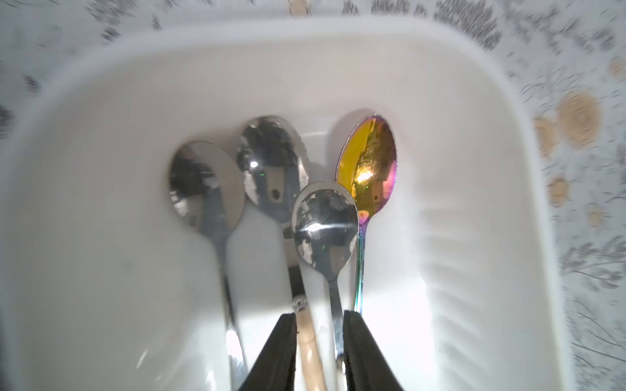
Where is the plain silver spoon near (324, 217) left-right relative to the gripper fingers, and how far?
Right by 0.4 centimeters.

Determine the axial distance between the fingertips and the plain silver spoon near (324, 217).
Approximately 3.0 centimeters.

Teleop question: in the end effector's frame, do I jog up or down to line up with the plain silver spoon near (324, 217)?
Up.

